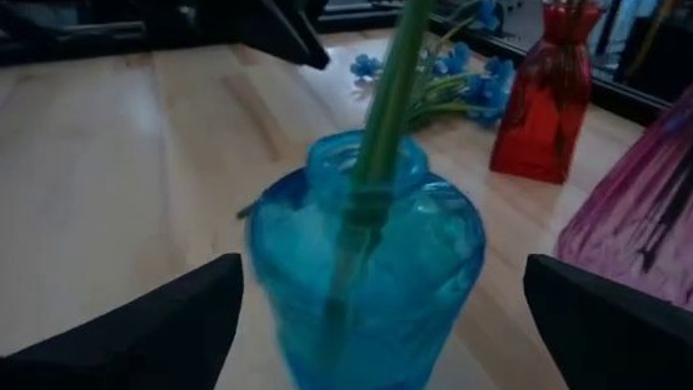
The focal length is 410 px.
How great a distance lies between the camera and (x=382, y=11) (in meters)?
0.629

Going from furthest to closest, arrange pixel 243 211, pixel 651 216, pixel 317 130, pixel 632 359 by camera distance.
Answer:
pixel 317 130 → pixel 243 211 → pixel 651 216 → pixel 632 359

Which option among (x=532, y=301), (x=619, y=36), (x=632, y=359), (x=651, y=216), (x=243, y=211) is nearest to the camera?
(x=632, y=359)

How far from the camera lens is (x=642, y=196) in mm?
149

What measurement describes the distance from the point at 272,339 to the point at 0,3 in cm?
51.0

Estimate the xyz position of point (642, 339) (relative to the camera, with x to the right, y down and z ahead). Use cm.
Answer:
(5.1, 2.5, 6.8)

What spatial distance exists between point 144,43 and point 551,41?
1.536 ft

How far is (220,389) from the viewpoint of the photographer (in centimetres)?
15.7

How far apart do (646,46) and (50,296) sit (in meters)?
2.293

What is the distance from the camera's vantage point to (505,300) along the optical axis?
0.637ft

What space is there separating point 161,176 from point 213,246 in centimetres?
8.9

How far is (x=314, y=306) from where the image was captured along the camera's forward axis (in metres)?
0.104

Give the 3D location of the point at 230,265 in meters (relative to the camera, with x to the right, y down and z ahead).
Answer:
(-0.028, 0.017, 0.097)

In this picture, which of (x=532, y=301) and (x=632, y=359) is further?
(x=532, y=301)

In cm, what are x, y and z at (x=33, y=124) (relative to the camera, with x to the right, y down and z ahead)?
(-26.7, -6.0, 34.6)

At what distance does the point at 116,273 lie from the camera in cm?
20.8

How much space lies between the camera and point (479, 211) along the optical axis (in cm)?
25.1

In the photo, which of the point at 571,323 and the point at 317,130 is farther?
the point at 317,130

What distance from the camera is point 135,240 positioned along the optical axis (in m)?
0.228

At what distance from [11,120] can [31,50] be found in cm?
17.2

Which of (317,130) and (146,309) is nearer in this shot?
(146,309)

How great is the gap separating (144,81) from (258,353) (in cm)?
36.2

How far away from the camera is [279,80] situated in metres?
0.435
